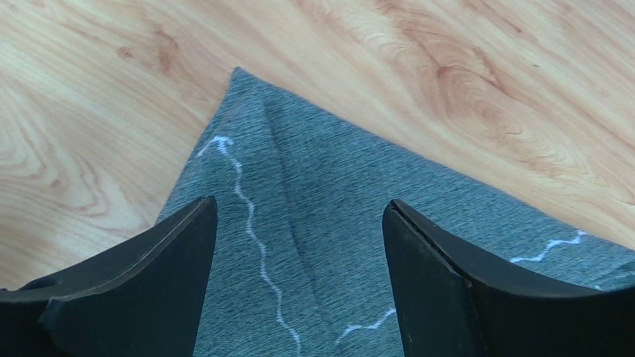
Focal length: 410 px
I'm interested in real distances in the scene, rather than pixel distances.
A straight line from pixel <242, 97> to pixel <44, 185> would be 4 in long.
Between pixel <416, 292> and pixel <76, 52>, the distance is 8 in.
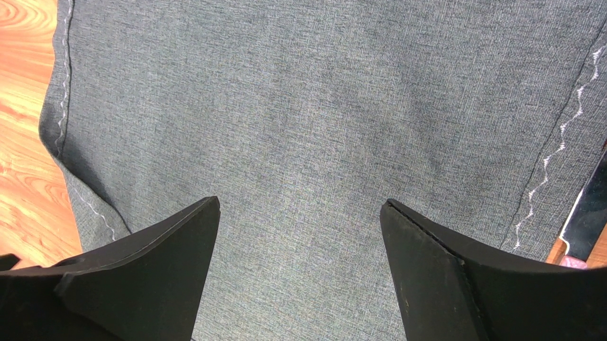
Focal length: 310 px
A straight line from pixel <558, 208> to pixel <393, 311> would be 5 in long.
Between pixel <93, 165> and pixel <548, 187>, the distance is 17 in.
